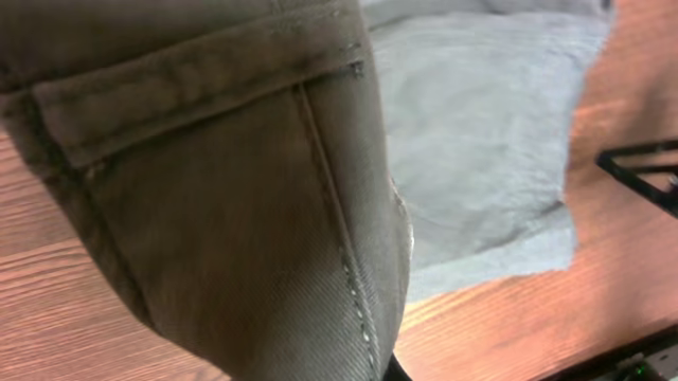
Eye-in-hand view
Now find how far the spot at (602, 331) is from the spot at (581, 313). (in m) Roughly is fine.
0.06 metres
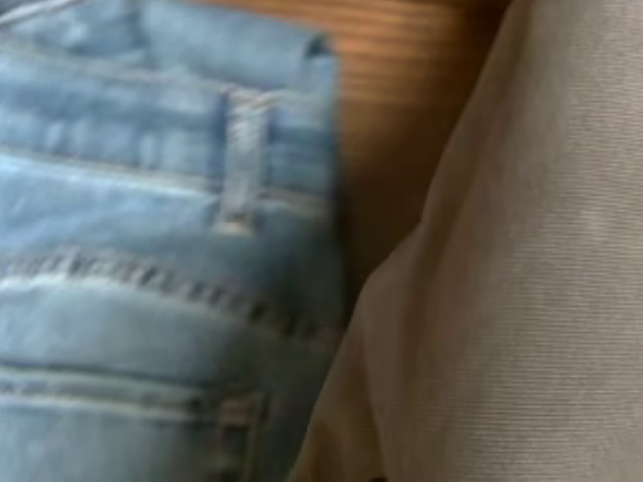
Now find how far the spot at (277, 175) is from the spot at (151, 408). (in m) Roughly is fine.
0.09 metres
